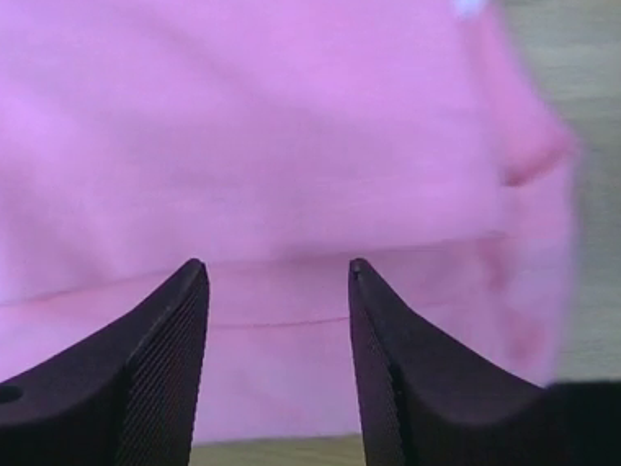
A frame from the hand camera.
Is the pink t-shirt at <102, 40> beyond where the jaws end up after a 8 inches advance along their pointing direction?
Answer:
No.
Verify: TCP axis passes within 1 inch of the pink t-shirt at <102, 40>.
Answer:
No.
